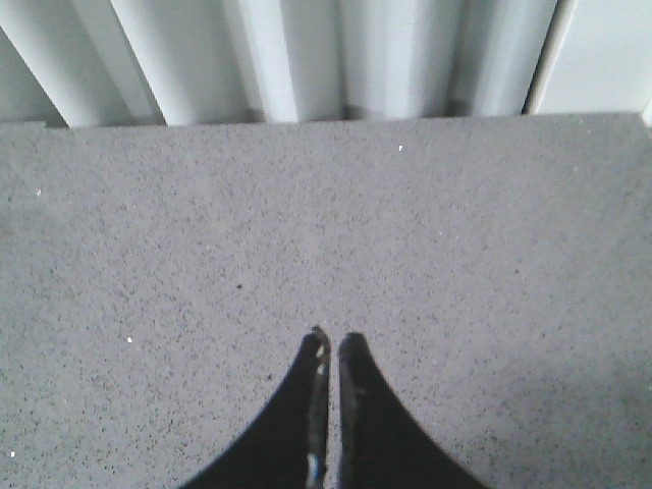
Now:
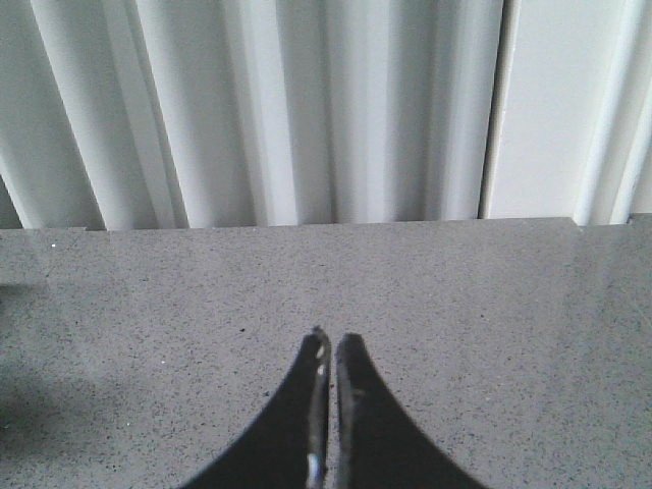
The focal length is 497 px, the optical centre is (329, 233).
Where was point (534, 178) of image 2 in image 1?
[605, 68]
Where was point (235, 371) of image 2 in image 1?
[234, 345]
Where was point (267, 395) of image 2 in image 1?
[270, 380]
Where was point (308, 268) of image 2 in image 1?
[312, 193]
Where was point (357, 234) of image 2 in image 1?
[371, 139]
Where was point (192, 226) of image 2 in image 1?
[170, 123]
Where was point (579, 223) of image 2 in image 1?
[648, 124]
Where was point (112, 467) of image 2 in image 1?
[111, 467]
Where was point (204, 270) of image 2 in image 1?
[189, 194]
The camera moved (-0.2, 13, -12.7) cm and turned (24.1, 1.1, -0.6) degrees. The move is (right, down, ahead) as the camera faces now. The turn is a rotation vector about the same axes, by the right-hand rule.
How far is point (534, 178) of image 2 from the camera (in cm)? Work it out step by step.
Same point in image 1: (605, 68)
Lens distortion: small
Without the rotation = (605, 68) rotated by (-24.1, -1.1, 0.6) degrees = (581, 286)
Parallax in y = 286 - 178 = 108 px
Pixels from centre = 286 - 233 = 53 px
Depth = (focal length * move down - pixels from centre * move ahead) / parallax = (497 * 13 - 53 * (-12.7)) / 108 = (6461 - (-673.1)) / 108 = 7134.1 / 108 = 66.1 cm
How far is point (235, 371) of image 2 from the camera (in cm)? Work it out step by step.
Same point in image 1: (234, 345)
Lens distortion: small
Without the rotation = (234, 345) rotated by (-24.1, -1.1, 0.6) degrees = (199, 605)
Parallax in y = 605 - 371 = 234 px
Pixels from centre = 605 - 233 = 372 px
Depth = (focal length * move down - pixels from centre * move ahead) / parallax = (497 * 13 - 372 * (-12.7)) / 234 = (6461 - (-4724.4)) / 234 = 11185.4 / 234 = 47.8 cm
